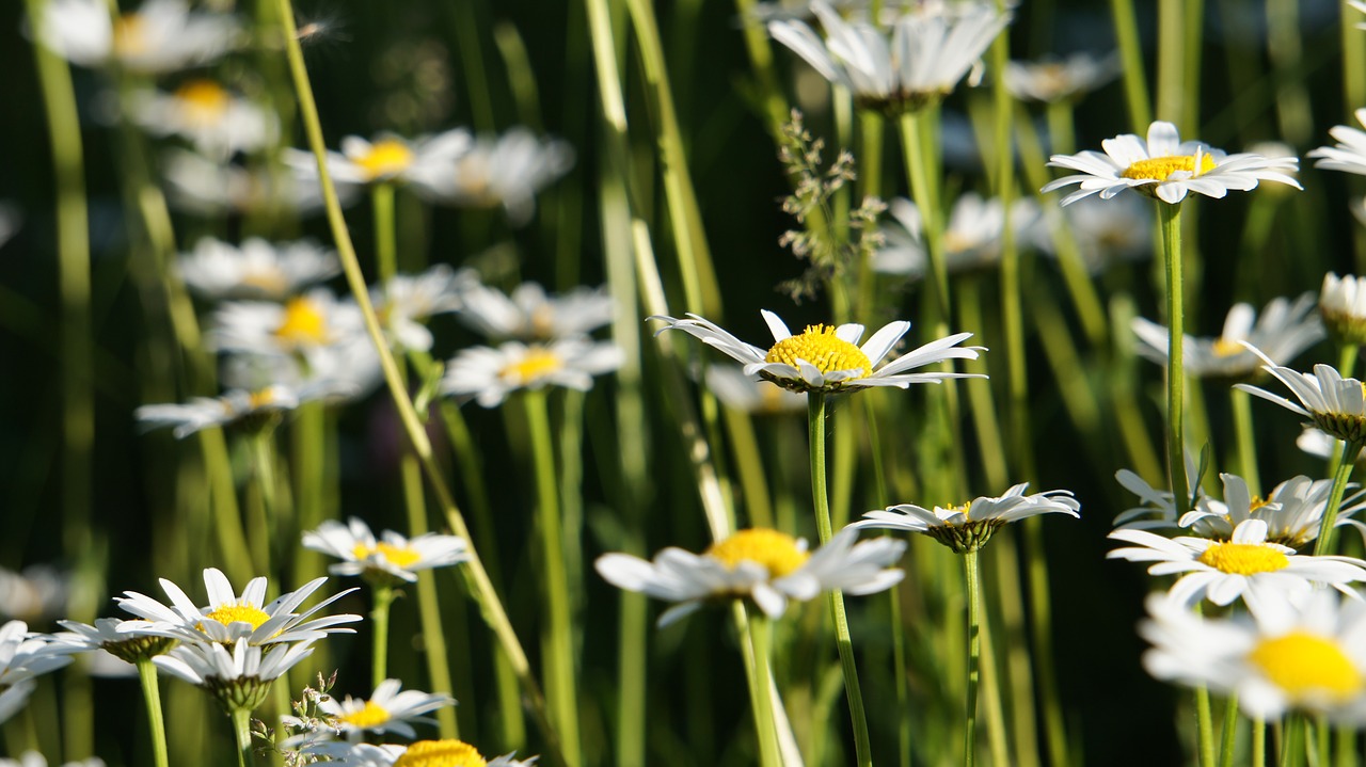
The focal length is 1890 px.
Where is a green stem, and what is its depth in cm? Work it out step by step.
Pixel: (837, 594)
Edges: (809, 392), (863, 766)
Size in pixels = √((863 - 809)² + (766 - 392)²) = 378 px
Real size ≈ 5.3 cm
Depth = focal length × real size / size in pixels = 1890 × 5.3 / 378 = 26.5 cm
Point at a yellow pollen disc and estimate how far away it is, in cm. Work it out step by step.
Pixel: (821, 351)
Edges: (774, 345), (872, 363)
Size in pixels = √((872 - 774)² + (363 - 345)²) = 100 px
Real size ≈ 1.5 cm
Depth = focal length × real size / size in pixels = 1890 × 1.5 / 100 = 28.4 cm
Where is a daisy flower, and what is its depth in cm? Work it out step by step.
Pixel: (830, 353)
Edges: (658, 332), (984, 376)
Size in pixels = √((984 - 658)² + (376 - 332)²) = 329 px
Real size ≈ 4.8 cm
Depth = focal length × real size / size in pixels = 1890 × 4.8 / 329 = 27.6 cm
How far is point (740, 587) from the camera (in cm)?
23.6
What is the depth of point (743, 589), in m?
0.236
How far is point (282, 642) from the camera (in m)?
0.271
